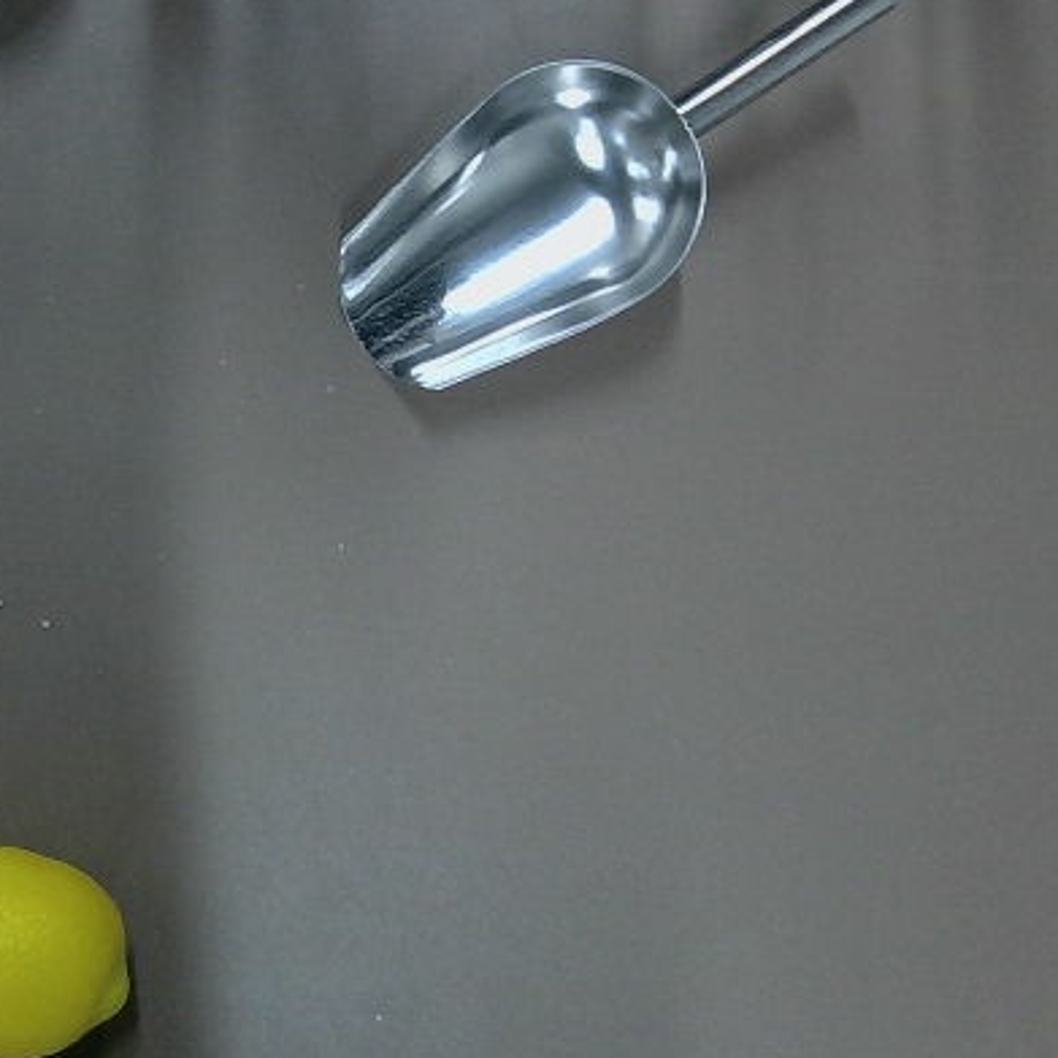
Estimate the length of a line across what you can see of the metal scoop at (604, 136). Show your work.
Actual span: about 8.7 cm
Opposite edges: (544, 66), (694, 241)
Apparent span = sqrt((694 - 544)^2 + (241 - 66)^2) = 230 px
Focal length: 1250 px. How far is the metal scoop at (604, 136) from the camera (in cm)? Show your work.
Distance = focal length * actual span / apparent span = 1250 * 8.7 / 230 = 47.3 cm
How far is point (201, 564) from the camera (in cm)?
48.7
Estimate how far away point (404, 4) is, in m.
0.51
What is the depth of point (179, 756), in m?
0.48
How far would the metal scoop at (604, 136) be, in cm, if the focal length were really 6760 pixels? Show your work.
Distance = focal length * actual span / apparent span = 6760 * 8.7 / 230 = 255.7 cm
